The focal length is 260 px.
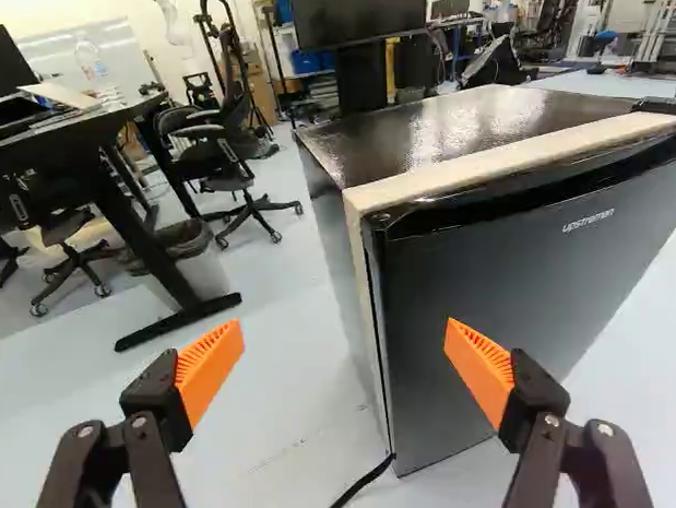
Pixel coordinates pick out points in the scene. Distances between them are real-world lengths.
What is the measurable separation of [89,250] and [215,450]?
1.734 metres

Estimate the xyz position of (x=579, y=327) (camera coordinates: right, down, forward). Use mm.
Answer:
(420, 127, 429)

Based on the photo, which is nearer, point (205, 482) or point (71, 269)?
point (205, 482)

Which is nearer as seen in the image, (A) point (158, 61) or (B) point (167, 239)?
(B) point (167, 239)

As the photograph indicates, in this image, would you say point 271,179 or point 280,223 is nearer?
point 280,223

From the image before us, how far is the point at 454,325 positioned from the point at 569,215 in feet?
0.641

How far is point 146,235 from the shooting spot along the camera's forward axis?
88.9cm

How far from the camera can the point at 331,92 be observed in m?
4.314

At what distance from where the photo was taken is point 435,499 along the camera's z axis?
60.9cm

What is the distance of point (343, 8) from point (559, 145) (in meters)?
3.407

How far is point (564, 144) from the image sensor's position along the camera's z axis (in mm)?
269

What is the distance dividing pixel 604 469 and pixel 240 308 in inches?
52.98

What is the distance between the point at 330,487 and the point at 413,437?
0.354m

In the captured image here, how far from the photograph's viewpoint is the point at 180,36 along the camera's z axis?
2.389m

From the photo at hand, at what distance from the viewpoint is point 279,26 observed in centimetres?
346.5

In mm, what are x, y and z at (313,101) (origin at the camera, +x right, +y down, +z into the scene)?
(-389, -2512, 4408)

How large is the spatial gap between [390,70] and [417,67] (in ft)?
1.427

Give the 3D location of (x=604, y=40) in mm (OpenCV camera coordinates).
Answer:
(5135, -4120, 4761)

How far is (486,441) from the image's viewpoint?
685 mm

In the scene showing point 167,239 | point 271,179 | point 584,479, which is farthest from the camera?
point 271,179

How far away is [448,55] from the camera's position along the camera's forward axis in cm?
523.5

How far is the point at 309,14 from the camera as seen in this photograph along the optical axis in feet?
9.344

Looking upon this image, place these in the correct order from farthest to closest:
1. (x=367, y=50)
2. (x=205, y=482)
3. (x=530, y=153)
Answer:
(x=367, y=50) > (x=205, y=482) > (x=530, y=153)
